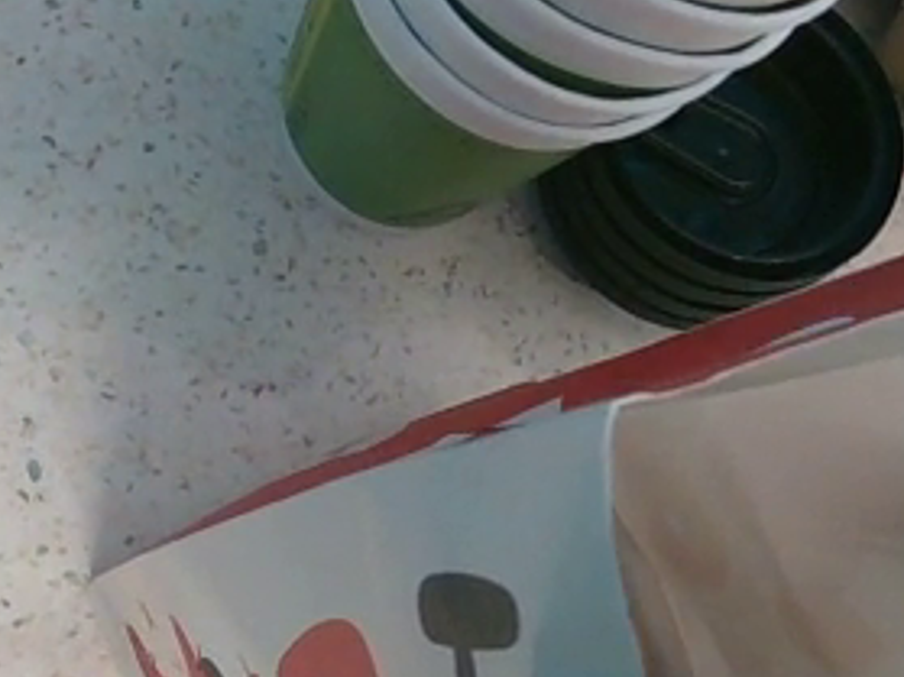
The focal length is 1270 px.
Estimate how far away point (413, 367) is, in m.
0.351
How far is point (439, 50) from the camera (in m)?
0.238
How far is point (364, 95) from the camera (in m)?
0.275
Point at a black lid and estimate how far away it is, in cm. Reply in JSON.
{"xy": [711, 215], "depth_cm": 33.7}
